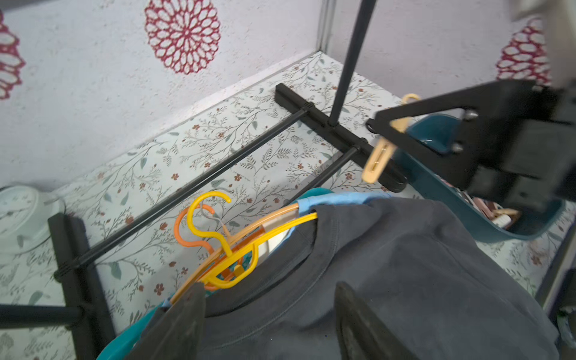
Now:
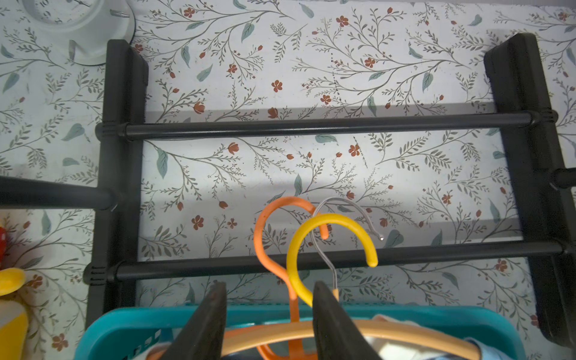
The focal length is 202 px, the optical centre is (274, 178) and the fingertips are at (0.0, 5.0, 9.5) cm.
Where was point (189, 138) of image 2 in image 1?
[128, 238]
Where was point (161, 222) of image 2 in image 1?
[130, 310]
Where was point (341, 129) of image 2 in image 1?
[220, 170]
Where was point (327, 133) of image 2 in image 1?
[215, 178]
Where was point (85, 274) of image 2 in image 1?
out of view
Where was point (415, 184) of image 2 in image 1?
[280, 171]
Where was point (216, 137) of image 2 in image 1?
[148, 225]
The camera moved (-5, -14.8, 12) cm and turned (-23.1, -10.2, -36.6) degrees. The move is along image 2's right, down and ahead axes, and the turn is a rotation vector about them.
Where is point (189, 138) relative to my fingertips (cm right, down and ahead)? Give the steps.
In image 1: (128, 238)
Lens distortion: small, but non-square pixels can throw off triangulation
Estimated depth: about 26.0 cm
Right of the camera: about -10.9 cm
Down from the camera: about -4.8 cm
From the fingertips = (right, down, depth) - fingertips = (-10.9, -4.8, 26.0) - (0.0, 5.0, 9.5) = (-10.9, -9.8, 16.5) cm
Would closing now pinch that exact spot? no
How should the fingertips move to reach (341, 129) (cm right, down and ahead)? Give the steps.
In image 1: (220, 170)
Lens distortion: small
Corrected for the turn = (220, 170) rotated by (23.1, 10.2, 36.6) degrees = (295, 66)
Shift in y = 66 - 129 = -63 px
Pixels from centre = 66 - 178 = -112 px
Depth = (focal length * move down - pixels from centre * move ahead) / shift = (202 * (-14.8) - (-112) * 12) / (-63) = (-2989.6 - (-1344)) / (-63) = -1645.6 / (-63) = 26.1 cm
Right of the camera: about 8.8 cm
Down from the camera: about -6.0 cm
From the fingertips = (right, down, depth) - fingertips = (8.8, -6.0, 26.1) - (0.0, 5.0, 9.5) = (8.8, -11.0, 16.6) cm
Would closing now pinch that exact spot? no
